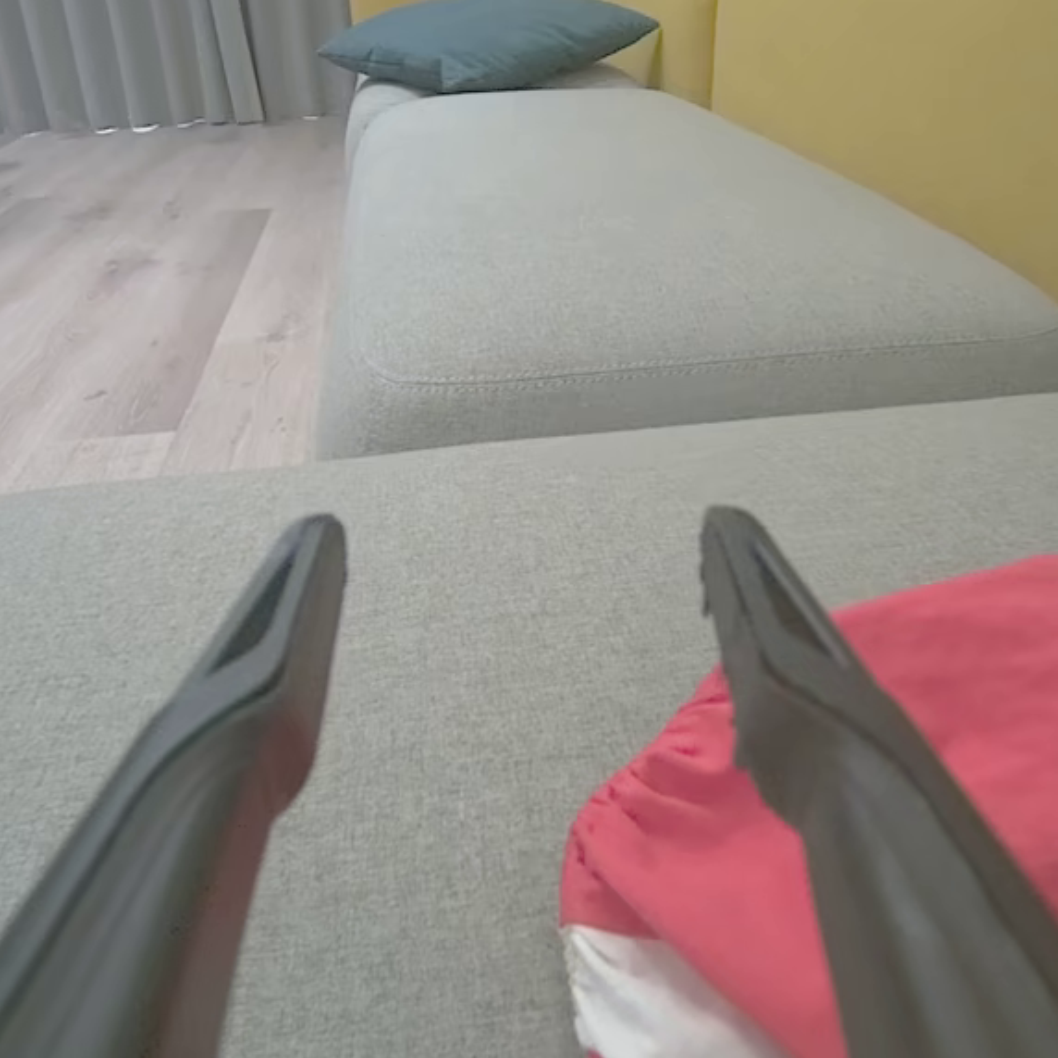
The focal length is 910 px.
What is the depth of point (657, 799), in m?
0.196
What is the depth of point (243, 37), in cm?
334.5
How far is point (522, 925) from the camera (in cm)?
21.4
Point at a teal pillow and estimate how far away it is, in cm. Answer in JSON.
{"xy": [505, 36], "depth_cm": 158.1}
